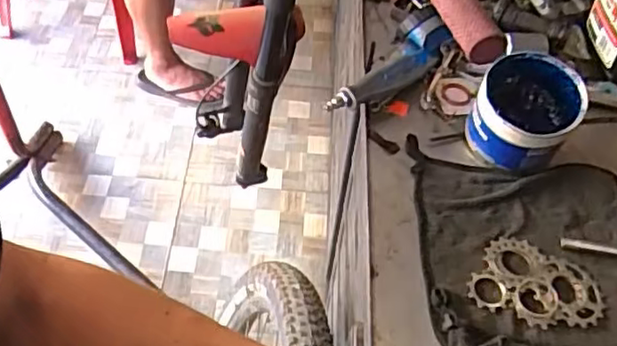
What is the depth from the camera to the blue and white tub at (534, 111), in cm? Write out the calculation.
Edges: (467, 114), (585, 114)
Actual size parallel to the image plane ≈ 12.6 cm
Apparent size = 585 - 467 = 118 px
Focal length ≈ 640 px
Depth = focal length * actual size / apparent size = 640 * 12.6 / 118 = 68.3 cm
